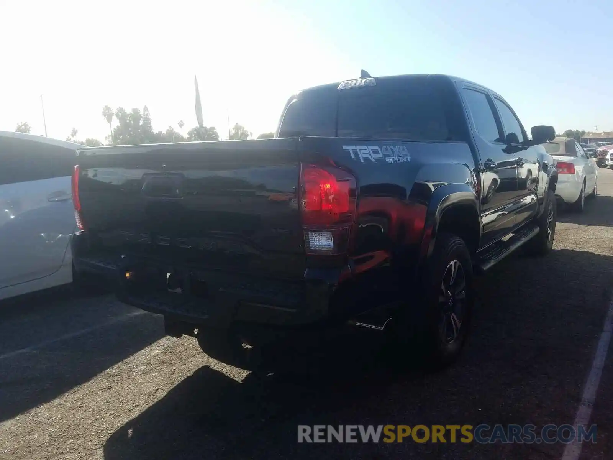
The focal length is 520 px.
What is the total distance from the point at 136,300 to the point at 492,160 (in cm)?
288

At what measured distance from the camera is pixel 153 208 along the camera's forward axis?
2.92 metres

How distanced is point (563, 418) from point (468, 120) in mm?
2228

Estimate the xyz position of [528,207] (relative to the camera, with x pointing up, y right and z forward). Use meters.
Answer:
(0.23, 2.31, 5.45)

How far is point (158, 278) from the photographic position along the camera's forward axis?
2.94 metres

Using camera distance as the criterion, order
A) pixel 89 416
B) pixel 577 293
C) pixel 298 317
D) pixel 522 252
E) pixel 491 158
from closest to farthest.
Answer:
pixel 298 317 → pixel 89 416 → pixel 491 158 → pixel 577 293 → pixel 522 252

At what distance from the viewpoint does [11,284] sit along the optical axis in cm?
455

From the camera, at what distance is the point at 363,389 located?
3.17m

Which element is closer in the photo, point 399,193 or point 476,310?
point 399,193

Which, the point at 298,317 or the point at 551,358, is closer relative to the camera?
the point at 298,317

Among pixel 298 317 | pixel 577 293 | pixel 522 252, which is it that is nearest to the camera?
pixel 298 317

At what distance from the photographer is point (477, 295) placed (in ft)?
16.4

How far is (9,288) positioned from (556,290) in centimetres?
501

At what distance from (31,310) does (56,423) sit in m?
2.43

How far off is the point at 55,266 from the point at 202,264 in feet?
9.01

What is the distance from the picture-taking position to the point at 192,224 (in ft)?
9.05

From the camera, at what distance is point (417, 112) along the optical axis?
4148 millimetres

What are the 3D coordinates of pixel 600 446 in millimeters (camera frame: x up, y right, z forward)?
(-1025, 1394, 2488)

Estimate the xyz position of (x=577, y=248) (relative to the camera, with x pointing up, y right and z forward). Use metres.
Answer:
(-0.25, 3.56, 6.88)

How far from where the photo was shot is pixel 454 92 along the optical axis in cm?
407

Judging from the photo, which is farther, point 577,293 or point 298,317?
point 577,293

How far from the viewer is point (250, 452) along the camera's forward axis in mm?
2545

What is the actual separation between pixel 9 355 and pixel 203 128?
675 centimetres
